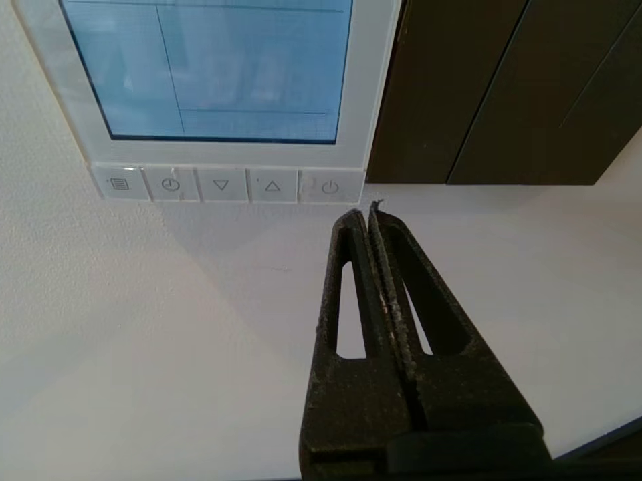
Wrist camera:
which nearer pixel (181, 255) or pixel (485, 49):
pixel (485, 49)
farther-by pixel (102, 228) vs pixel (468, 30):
66 mm
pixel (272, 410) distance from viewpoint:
320 mm
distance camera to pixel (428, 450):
62 mm
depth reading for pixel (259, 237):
180 mm
